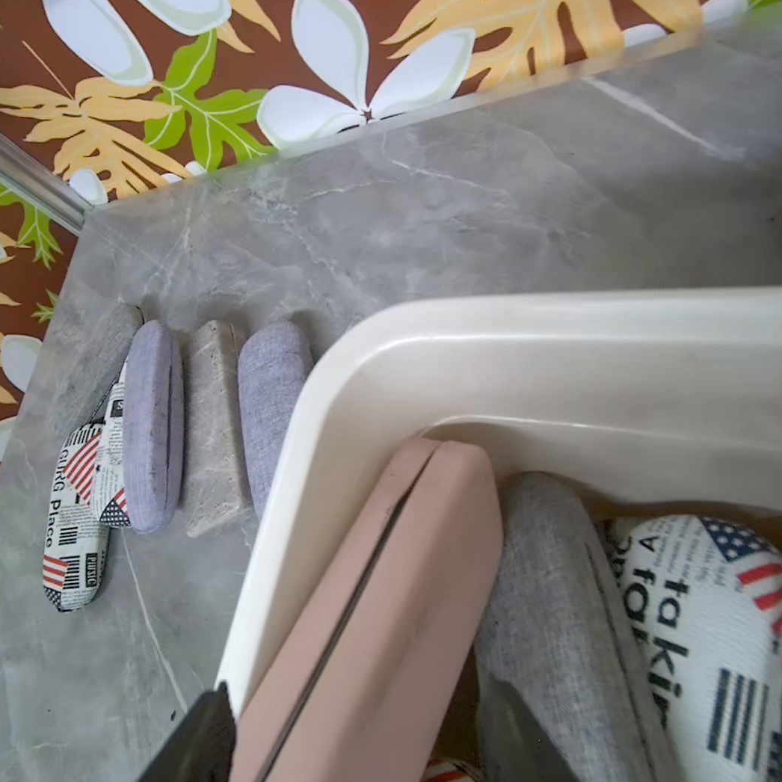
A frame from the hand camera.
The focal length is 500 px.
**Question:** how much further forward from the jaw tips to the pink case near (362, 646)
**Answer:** 44 mm

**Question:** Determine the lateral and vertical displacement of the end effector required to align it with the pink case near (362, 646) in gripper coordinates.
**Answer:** 6 mm to the right; 31 mm down

